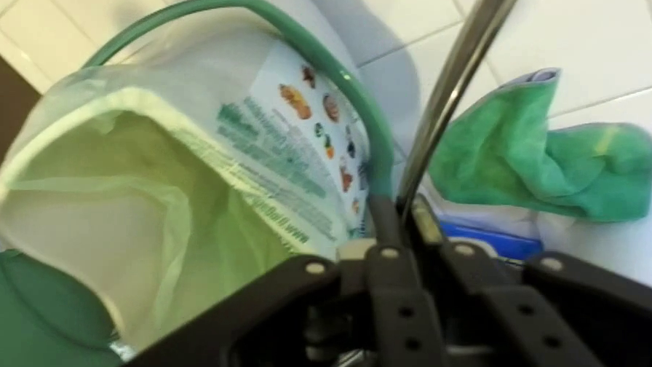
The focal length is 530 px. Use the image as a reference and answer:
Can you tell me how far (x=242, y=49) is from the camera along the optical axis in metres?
0.337

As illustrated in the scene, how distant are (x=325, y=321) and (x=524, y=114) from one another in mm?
369

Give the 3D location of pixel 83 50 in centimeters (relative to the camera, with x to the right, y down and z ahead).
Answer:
(-25.7, -14.1, 55.1)

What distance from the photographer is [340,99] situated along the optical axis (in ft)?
1.312

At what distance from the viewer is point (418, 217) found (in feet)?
0.494

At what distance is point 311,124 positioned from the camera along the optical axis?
1.132 ft

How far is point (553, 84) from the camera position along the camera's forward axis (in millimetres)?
425

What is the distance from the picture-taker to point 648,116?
1.416ft

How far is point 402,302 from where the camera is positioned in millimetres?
102

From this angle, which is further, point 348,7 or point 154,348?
point 348,7

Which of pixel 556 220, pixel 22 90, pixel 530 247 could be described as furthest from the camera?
pixel 22 90

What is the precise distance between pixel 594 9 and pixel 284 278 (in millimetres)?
365

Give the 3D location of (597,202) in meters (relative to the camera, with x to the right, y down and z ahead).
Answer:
(0.232, 0.016, 0.469)

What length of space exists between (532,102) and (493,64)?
4.4cm

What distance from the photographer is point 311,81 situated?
0.371m

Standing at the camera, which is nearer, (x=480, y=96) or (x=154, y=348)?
(x=154, y=348)

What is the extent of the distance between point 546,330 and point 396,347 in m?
0.027
